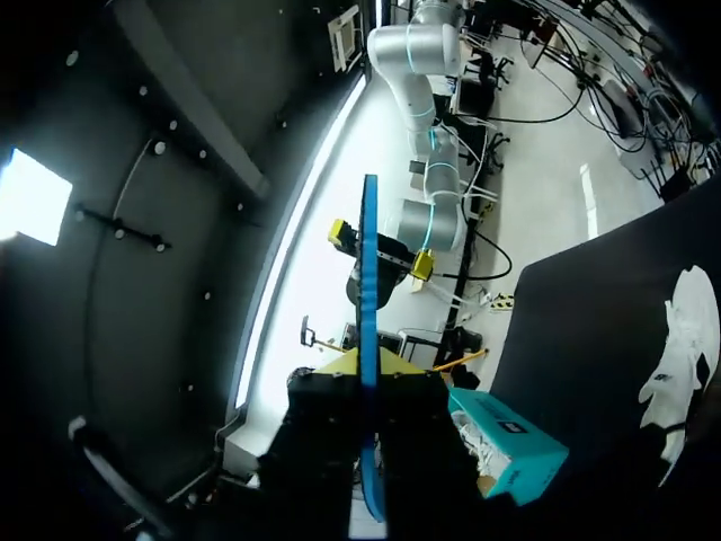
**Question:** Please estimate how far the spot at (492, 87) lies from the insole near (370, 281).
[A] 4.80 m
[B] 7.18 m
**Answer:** A

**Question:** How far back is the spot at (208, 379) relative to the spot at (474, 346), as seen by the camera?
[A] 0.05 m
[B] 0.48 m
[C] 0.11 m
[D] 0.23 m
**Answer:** B

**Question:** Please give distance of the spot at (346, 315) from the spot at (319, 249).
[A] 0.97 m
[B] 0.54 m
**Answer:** A

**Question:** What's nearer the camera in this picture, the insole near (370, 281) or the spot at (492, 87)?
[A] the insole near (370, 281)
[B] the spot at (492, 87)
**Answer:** A

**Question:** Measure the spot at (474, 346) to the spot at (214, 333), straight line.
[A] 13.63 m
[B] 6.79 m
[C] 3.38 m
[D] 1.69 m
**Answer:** C

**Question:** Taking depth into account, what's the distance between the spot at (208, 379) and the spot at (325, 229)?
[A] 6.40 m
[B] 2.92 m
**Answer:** B

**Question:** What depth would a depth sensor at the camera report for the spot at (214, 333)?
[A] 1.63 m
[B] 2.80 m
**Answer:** B

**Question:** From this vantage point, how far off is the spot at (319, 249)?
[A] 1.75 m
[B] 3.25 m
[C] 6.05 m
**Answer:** B

